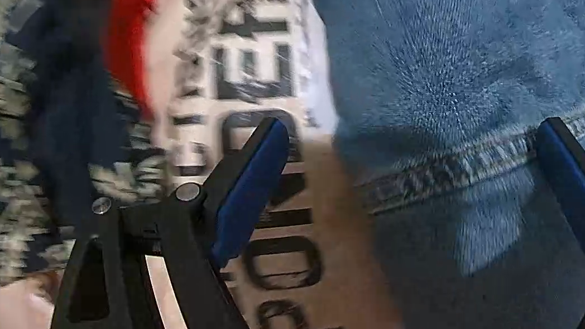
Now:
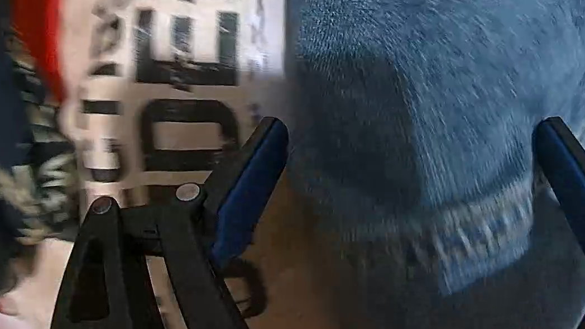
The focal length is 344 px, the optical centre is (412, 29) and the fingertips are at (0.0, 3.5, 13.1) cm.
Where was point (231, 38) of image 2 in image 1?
[286, 62]
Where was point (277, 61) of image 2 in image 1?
[323, 76]
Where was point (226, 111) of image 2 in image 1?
[287, 116]
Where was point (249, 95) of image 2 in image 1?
[304, 103]
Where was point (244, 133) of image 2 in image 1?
[301, 132]
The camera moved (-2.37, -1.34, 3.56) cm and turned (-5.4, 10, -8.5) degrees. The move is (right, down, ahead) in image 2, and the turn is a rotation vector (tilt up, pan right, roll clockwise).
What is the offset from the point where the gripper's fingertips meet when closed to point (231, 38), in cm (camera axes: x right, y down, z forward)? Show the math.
Match in image 1: (286, 62)
Lens distortion: large, but it mostly cancels out here
With the camera's turn undone = (286, 62) rotated by (5.4, -10, 8.5) degrees = (212, 6)
Shift in y = 6 - 38 = -32 px
Pixels from centre = 6 - 29 = -23 px
Depth = (focal length * move down - pixels from centre * move ahead) / shift = (344 * (-1.34) - (-23) * 3.56) / (-32) = (-460.96 - (-81.88)) / (-32) = -379.08 / (-32) = 11.8 cm
Right of the camera ≈ -6.9 cm
Down from the camera ≈ 0.4 cm
Offset = (right, down, depth) - fingertips = (-6.9, 0.4, 11.8) - (0.0, 3.5, 13.1) = (-6.9, -3.1, -1.3) cm
Between the fingers? no
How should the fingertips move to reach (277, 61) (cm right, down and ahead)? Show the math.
Match in image 1: (323, 76)
Lens distortion: small
With the camera's turn undone = (323, 76) rotated by (5.4, -10, 8.5) degrees = (252, 26)
Shift in y = 26 - 61 = -35 px
Pixels from centre = 26 - 29 = -3 px
Depth = (focal length * move down - pixels from centre * move ahead) / shift = (344 * (-1.34) - (-3) * 3.56) / (-35) = (-460.96 - (-10.68)) / (-35) = -450.28 / (-35) = 12.9 cm
Right of the camera ≈ -5.4 cm
Down from the camera ≈ 1.3 cm
Offset = (right, down, depth) - fingertips = (-5.4, 1.3, 12.9) - (0.0, 3.5, 13.1) = (-5.4, -2.2, -0.2) cm
Between the fingers? no
